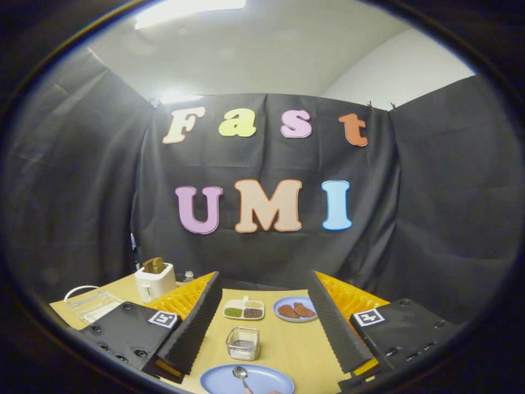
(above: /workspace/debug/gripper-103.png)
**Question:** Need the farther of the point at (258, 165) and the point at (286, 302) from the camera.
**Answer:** the point at (258, 165)

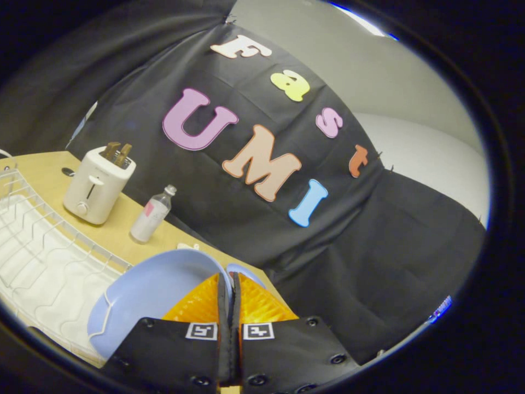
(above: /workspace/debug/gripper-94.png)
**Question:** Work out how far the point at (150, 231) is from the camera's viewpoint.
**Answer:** approx. 0.398 m

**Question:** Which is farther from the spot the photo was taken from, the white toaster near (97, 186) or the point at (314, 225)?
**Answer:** the point at (314, 225)

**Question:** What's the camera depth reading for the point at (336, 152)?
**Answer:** approx. 1.104 m

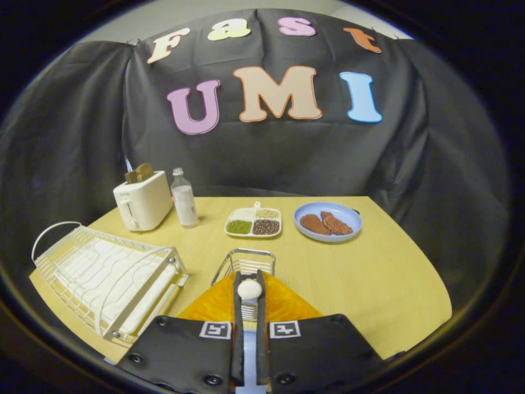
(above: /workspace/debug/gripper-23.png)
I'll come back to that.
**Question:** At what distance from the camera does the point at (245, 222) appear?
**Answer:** approx. 0.490 m

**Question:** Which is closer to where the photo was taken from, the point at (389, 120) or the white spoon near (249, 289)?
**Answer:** the white spoon near (249, 289)

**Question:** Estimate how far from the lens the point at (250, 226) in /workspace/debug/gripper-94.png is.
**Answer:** approx. 0.924 m

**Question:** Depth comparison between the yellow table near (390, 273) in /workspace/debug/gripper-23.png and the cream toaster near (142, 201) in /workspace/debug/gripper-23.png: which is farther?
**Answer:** the cream toaster

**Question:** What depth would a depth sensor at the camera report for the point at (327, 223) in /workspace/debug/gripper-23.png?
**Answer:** approx. 0.457 m

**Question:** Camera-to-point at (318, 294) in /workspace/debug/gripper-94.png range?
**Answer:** approx. 0.955 m

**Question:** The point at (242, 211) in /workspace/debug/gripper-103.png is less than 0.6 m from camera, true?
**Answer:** no

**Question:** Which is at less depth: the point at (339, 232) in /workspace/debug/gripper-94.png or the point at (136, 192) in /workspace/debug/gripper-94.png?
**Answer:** the point at (136, 192) in /workspace/debug/gripper-94.png

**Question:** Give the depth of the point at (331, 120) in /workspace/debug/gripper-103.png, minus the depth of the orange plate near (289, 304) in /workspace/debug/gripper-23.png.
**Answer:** 0.958 m

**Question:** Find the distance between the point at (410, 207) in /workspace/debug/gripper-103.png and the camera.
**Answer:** approx. 0.771 m

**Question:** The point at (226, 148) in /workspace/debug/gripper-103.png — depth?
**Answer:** approx. 1.053 m

